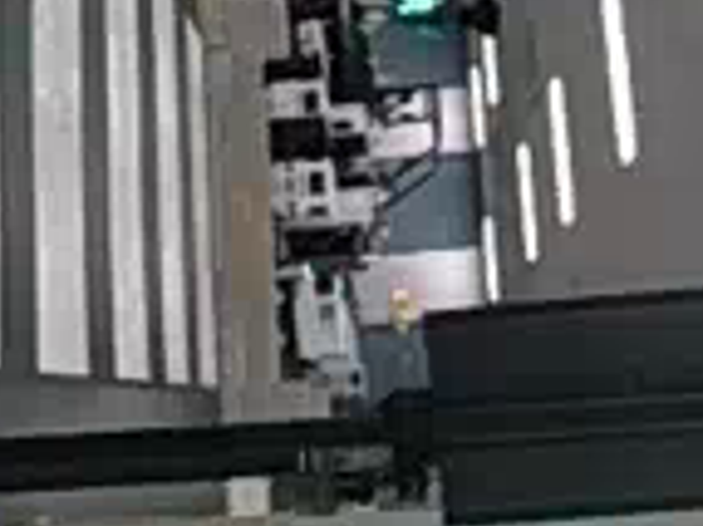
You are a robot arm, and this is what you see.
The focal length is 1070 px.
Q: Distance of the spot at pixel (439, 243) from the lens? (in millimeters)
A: approximately 7714 millimeters
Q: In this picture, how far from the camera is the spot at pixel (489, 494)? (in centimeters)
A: approximately 164.4 centimeters
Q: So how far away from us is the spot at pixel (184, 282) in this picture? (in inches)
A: approximately 223.3 inches
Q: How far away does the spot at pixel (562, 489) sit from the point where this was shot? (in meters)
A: approximately 1.646 meters
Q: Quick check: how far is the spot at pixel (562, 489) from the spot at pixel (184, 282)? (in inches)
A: approximately 165.8 inches
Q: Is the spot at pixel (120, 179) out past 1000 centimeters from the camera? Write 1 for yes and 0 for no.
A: 0
